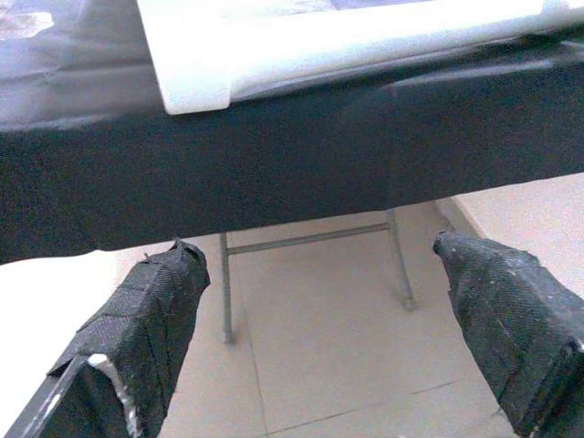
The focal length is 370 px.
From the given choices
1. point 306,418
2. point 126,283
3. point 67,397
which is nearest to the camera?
point 67,397

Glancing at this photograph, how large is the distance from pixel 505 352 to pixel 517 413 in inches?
0.46

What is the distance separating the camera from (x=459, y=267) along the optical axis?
93 millimetres

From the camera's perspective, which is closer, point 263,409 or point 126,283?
point 126,283

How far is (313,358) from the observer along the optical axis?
83.0 centimetres

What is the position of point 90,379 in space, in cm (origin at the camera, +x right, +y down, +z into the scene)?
(-3.2, 2.5, 5.8)

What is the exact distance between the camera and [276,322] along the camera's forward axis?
87.6cm

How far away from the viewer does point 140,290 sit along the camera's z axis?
0.07m

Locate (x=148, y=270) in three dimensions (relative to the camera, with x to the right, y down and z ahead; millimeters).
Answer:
(-32, 11, 79)

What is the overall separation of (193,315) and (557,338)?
0.08 m

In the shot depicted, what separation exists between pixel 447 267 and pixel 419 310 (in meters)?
0.84

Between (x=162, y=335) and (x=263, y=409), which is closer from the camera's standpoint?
(x=162, y=335)

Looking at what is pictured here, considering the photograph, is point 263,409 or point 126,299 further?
point 263,409

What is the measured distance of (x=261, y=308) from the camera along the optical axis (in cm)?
89.6

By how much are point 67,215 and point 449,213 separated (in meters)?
1.02

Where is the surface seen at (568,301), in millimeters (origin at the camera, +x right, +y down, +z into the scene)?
(49, 15, 66)

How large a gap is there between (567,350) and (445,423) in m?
0.84

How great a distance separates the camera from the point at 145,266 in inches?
3.19

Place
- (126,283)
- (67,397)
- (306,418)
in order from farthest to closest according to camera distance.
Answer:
1. (306,418)
2. (126,283)
3. (67,397)

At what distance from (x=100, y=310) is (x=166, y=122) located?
0.558 feet

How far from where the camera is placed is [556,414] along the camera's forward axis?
0.215 ft

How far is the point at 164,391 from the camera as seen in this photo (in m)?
0.07

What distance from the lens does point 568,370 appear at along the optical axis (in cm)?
6.3
